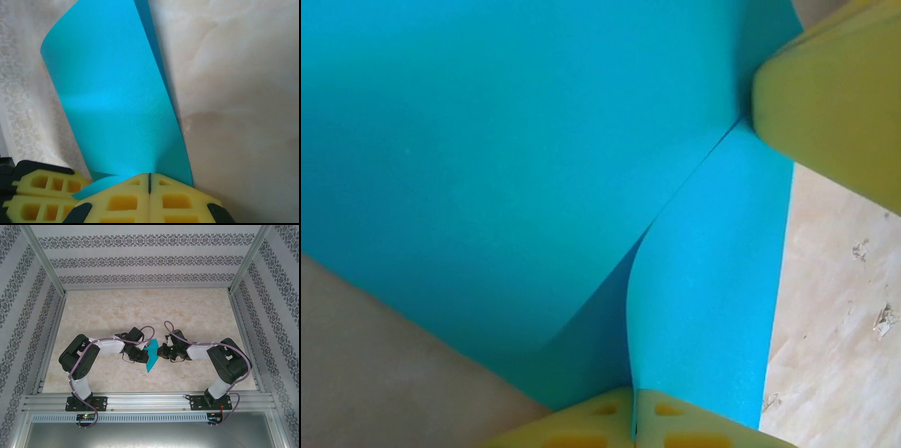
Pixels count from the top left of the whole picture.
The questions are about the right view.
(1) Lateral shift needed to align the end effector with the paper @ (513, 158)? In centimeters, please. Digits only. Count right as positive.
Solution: -2.0
